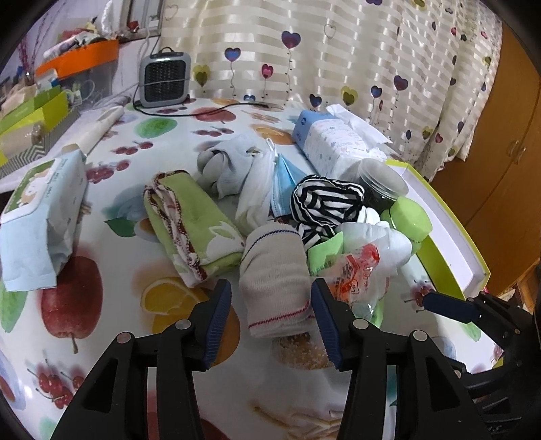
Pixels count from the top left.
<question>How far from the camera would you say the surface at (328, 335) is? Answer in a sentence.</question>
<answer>It's about 3.1 inches away.</answer>
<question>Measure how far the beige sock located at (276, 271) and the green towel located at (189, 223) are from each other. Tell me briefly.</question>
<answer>Looks like 2.9 inches.</answer>
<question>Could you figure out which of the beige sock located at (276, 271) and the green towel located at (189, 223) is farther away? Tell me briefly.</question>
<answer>The green towel, I'd say.</answer>
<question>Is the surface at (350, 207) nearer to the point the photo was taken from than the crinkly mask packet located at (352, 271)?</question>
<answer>nope</answer>
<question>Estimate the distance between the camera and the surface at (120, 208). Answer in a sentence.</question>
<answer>The camera is 7.0 inches from the surface at (120, 208).</answer>
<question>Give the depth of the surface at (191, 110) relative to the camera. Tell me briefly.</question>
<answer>14.6 inches from the camera.</answer>
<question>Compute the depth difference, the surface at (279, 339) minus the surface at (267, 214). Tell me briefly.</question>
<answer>Around -2.2 inches, I think.</answer>
